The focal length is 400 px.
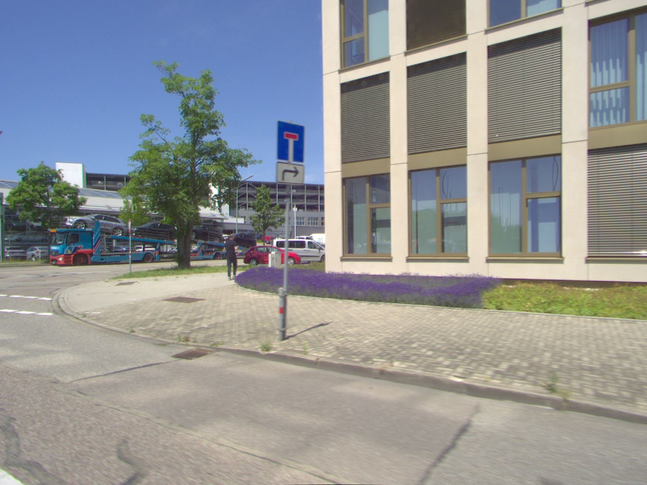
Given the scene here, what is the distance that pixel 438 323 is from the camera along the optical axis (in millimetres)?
7697

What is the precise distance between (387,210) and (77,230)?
2789 cm

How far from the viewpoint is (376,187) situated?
1838 centimetres

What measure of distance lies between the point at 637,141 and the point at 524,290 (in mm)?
5024

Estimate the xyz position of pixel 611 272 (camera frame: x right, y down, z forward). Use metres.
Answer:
(8.02, 0.81, 10.86)

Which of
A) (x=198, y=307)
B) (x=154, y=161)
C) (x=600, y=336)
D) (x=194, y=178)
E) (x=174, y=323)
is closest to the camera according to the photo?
(x=600, y=336)

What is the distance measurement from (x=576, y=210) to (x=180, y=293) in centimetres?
1225

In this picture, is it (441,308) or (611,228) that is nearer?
(441,308)

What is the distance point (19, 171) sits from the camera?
32444 mm

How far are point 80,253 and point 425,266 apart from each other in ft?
94.9

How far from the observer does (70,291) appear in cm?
1490

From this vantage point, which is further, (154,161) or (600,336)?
(154,161)

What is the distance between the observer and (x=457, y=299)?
29.7ft

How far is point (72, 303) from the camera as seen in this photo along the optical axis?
470 inches

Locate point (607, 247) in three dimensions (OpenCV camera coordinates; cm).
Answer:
(803, 15, 1102)

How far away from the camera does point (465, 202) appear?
1317cm

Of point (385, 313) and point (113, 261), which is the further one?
point (113, 261)

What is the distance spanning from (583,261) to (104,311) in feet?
43.0

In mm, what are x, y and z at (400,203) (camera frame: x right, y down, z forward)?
(2773, -1340, 14185)

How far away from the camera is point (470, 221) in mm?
12872

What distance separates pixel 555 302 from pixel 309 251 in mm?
22799

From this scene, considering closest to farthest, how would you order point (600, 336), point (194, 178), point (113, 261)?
point (600, 336)
point (194, 178)
point (113, 261)

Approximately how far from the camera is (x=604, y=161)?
36.4ft
